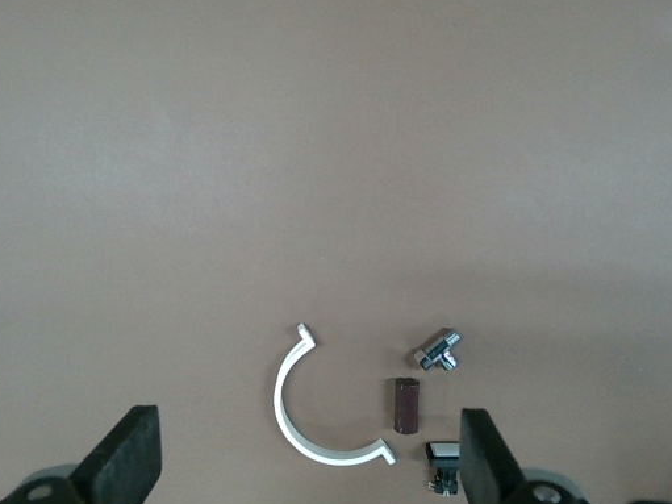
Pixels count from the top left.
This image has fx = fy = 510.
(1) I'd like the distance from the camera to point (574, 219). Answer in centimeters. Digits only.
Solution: 62.2
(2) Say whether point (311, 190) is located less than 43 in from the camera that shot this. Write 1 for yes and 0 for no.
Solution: 1
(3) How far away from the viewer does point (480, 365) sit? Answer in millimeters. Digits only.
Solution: 632
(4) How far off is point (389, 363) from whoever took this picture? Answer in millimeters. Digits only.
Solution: 627
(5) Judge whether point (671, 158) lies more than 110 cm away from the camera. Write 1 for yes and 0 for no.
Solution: 0
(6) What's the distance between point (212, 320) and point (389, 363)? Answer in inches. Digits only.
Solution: 8.7
